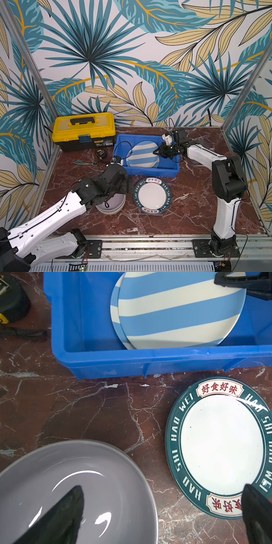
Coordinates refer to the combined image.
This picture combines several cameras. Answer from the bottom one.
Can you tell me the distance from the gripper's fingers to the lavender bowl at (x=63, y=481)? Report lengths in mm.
Estimated at 199 millimeters.
